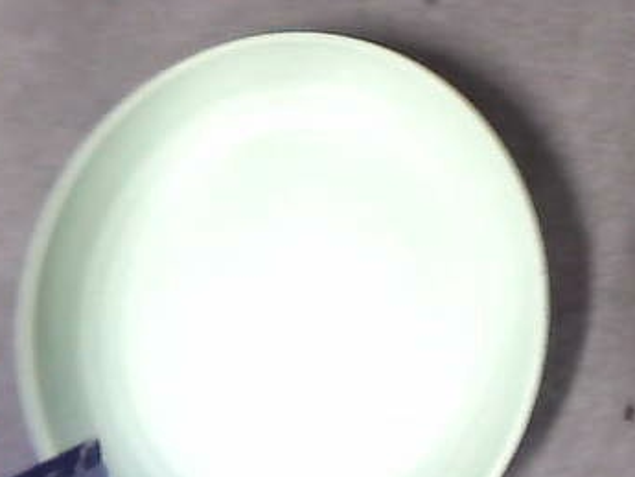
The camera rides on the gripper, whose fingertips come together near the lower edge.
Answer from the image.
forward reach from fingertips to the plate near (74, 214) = 19.2 cm.
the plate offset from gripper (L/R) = 12.3 cm to the left.
